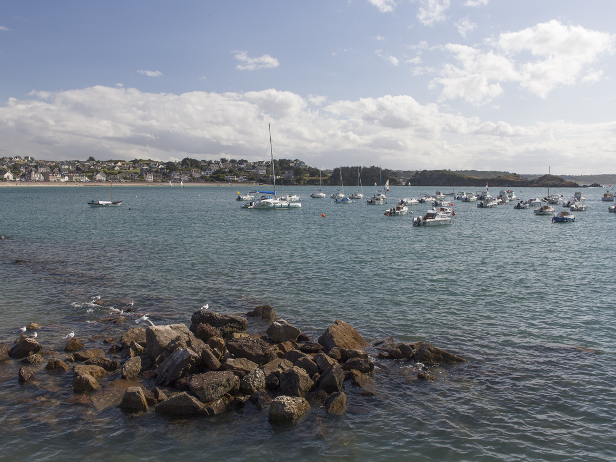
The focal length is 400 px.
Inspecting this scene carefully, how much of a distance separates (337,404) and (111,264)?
24.6 m

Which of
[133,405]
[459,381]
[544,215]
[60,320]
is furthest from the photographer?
[544,215]

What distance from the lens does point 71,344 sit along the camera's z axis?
1444 centimetres

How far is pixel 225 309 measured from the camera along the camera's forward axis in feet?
65.1

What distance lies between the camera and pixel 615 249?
131 feet

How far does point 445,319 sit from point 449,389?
659cm

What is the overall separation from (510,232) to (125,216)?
61311 millimetres

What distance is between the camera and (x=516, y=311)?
66.0 feet

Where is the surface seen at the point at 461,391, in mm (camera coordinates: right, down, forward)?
(4704, 4935, 12375)

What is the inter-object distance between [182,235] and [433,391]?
38.8 meters

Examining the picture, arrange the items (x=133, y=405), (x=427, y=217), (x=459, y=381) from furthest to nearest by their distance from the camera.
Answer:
(x=427, y=217) > (x=459, y=381) > (x=133, y=405)

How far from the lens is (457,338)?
16.4 m

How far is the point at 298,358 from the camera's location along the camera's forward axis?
13.4 metres

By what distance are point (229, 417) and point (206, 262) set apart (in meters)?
20.7

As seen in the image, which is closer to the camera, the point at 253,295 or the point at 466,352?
the point at 466,352

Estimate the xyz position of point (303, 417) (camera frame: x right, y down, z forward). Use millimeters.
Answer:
(-138, 5064, 10819)

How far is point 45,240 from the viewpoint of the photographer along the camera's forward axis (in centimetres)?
4102

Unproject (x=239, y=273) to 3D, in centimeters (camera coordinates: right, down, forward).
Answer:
(-476, 293, 2738)

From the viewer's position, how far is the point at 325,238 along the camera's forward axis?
45.6m

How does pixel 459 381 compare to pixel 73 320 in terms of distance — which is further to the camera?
pixel 73 320

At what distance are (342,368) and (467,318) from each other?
8584 millimetres

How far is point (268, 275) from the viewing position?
1059 inches

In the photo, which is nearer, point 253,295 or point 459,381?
point 459,381
